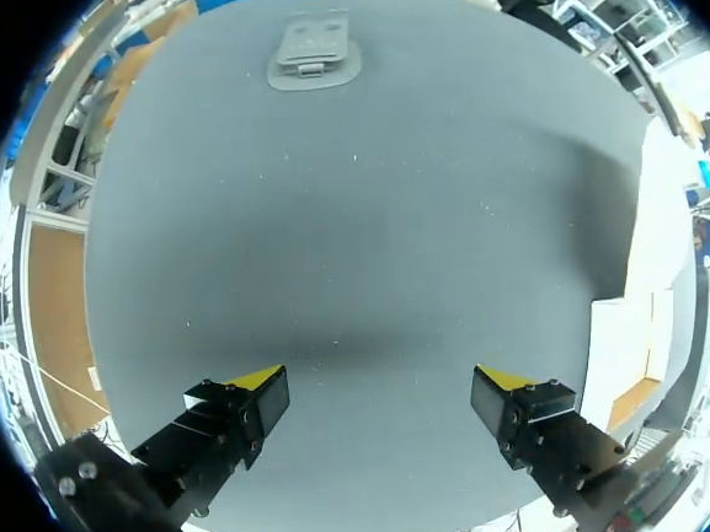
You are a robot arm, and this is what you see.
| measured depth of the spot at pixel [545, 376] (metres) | 0.168 |
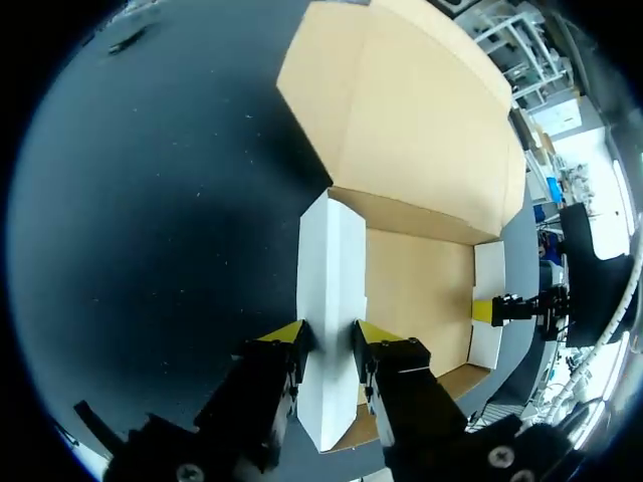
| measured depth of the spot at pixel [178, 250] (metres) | 0.095 |
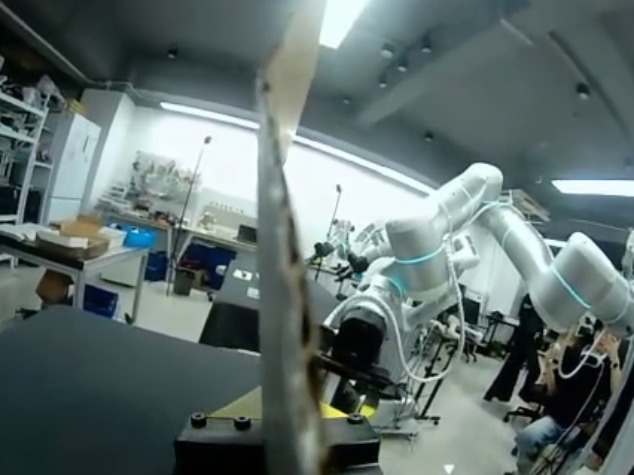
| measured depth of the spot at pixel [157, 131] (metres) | 4.296 |
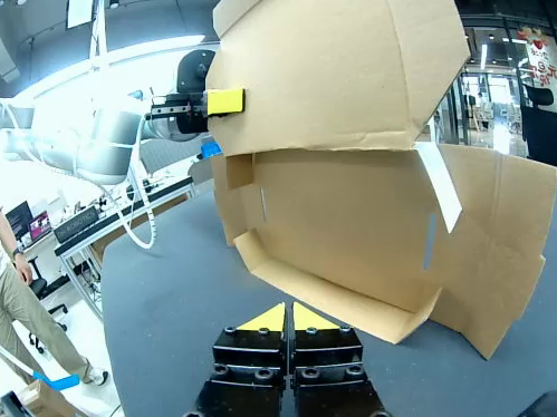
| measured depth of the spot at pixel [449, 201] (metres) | 0.111 |
